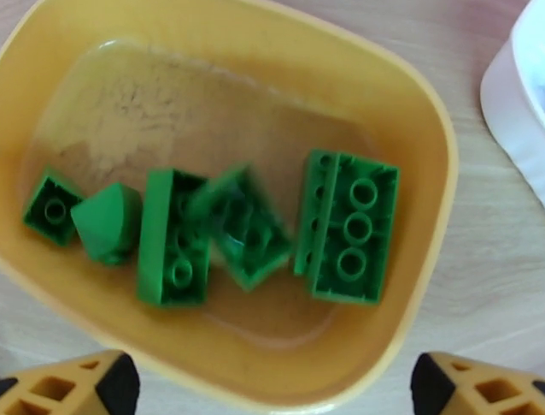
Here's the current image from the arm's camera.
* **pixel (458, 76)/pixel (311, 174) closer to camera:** pixel (311, 174)
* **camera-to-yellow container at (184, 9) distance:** 16.5 cm
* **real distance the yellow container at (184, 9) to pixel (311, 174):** 11.0 cm
